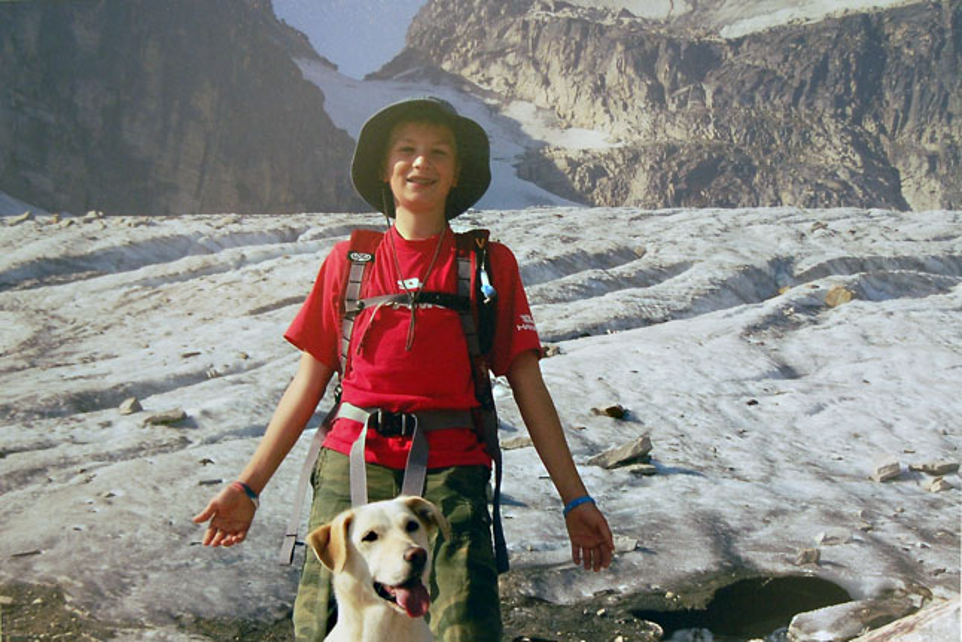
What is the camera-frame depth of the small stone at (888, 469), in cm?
744.9
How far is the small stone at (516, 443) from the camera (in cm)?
776.2
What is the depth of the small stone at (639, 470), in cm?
726.4
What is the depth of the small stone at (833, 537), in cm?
580.5
